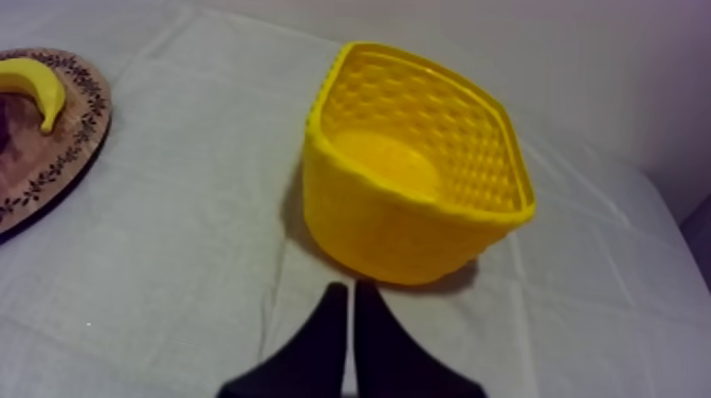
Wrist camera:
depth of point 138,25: 0.477 metres
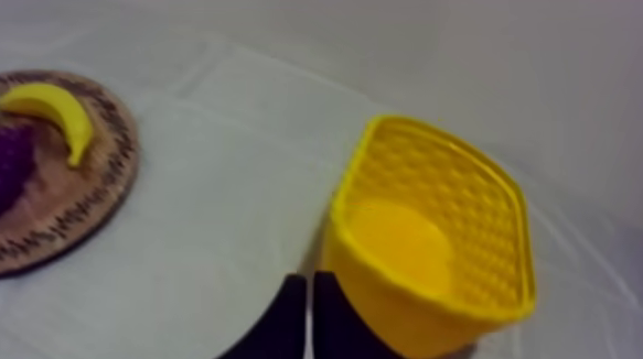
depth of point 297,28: 0.622 metres
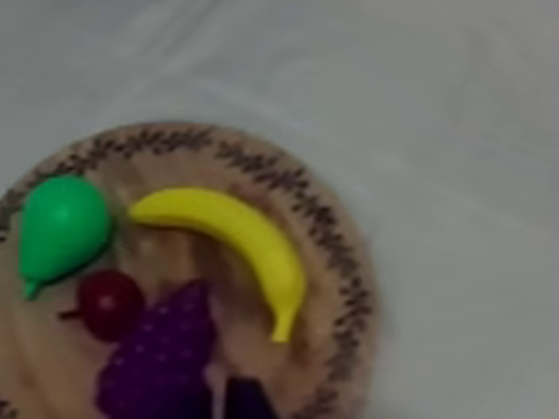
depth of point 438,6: 0.618 metres
